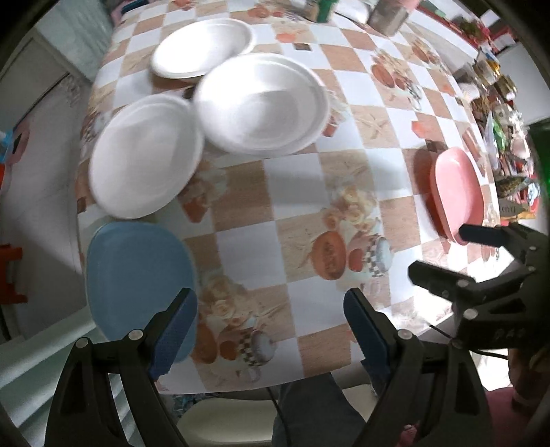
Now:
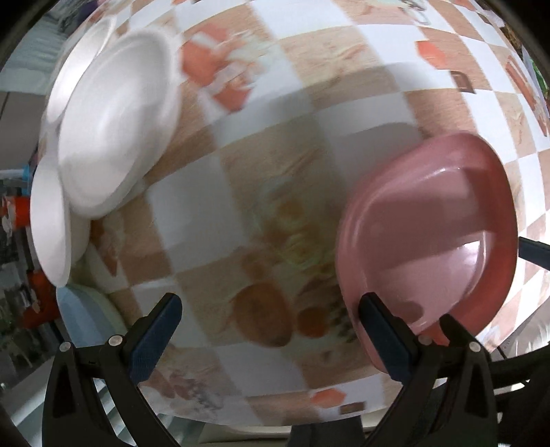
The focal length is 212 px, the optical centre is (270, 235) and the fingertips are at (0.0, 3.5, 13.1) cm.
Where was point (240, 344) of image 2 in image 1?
[310, 278]
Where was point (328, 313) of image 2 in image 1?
[365, 253]
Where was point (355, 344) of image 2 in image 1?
[378, 277]
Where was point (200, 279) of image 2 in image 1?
[295, 225]
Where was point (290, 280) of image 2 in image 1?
[348, 230]
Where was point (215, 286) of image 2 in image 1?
[304, 230]
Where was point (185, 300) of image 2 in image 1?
[277, 241]
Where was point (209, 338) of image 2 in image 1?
[287, 274]
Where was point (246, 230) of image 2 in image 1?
[329, 198]
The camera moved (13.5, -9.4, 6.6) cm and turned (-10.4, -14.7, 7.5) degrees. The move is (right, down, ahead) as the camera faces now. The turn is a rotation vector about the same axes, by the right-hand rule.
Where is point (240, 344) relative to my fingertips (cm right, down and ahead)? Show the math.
Same point in image 1: (310, 278)
Lens distortion: large, but it has little effect on this depth
Without the rotation = (310, 278) rotated by (10.4, 14.7, -7.5) degrees = (372, 231)
Disparity in x = 372 - 240 = 132 px
Pixels from centre = 372 - 270 = 102 px
Depth = (focal length * move right - pixels from centre * move ahead) / disparity = (212 * 13.5 - 102 * 6.6) / 132 = (2862 - 673.2) / 132 = 2188.8 / 132 = 16.6 cm
Right of the camera: about -2.7 cm
Down from the camera: about 9.5 cm
Offset = (right, down, depth) - fingertips = (-2.7, 9.5, 16.6) - (0.0, 3.5, 13.1) = (-2.7, 6.0, 3.5) cm
Between the fingers? no
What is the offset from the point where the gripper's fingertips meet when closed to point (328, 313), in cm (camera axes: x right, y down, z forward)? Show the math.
Same point in image 1: (365, 253)
Lens distortion: small
Without the rotation = (365, 253) rotated by (10.4, 14.7, -7.5) degrees = (441, 195)
Disparity in y = 195 - 313 = -118 px
Pixels from centre = 195 - 235 = -40 px
Depth = (focal length * move down - pixels from centre * move ahead) / disparity = (212 * (-9.4) - (-40) * 6.6) / (-118) = (-1992.8 - (-264)) / (-118) = -1728.8 / (-118) = 14.7 cm
Right of the camera: about 4.3 cm
Down from the camera: about 5.9 cm
Offset = (right, down, depth) - fingertips = (4.3, 5.9, 14.7) - (0.0, 3.5, 13.1) = (4.3, 2.4, 1.6) cm
Between the fingers? no
